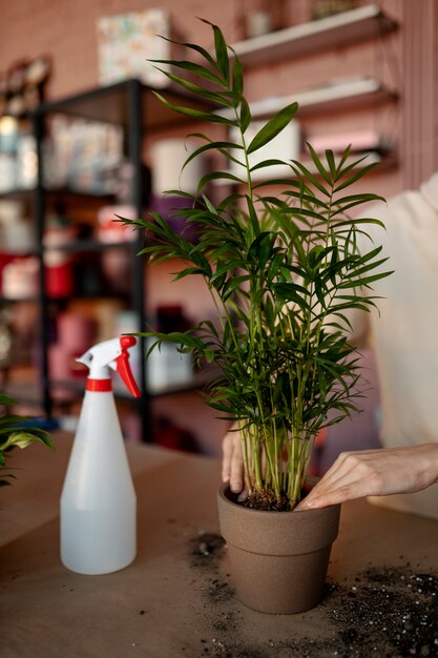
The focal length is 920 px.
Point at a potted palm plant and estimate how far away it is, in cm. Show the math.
Position in the image: (270, 320)
Endpoints: (220, 29), (295, 610)
Size in the image = sqrt((295 - 220)**2 + (610 - 29)**2) = 586 px
Real size ~ 65.4 cm
Depth = focal length * real size / size in the image = 920 * 65.4 / 586 = 102.7 cm
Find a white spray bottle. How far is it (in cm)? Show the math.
Position in the image: (99, 473)
Endpoints: (95, 572), (107, 341)
Size in the image = sqrt((107 - 95)**2 + (572 - 341)**2) = 231 px
Real size ~ 28.1 cm
Depth = focal length * real size / size in the image = 920 * 28.1 / 231 = 111.9 cm
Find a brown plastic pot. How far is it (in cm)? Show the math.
Position in the image: (277, 554)
Endpoints: (219, 510), (322, 588)
Size in the image = sqrt((322 - 219)**2 + (588 - 510)**2) = 129 px
Real size ~ 14.3 cm
Depth = focal length * real size / size in the image = 920 * 14.3 / 129 = 102.0 cm
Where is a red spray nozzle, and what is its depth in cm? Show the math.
Position in the image: (126, 366)
Endpoints: (123, 336), (134, 396)
Size in the image = sqrt((134 - 123)**2 + (396 - 336)**2) = 61 px
Real size ~ 7.3 cm
Depth = focal length * real size / size in the image = 920 * 7.3 / 61 = 110.1 cm
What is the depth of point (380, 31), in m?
2.485
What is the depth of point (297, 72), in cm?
271.9
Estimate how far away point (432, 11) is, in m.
2.383
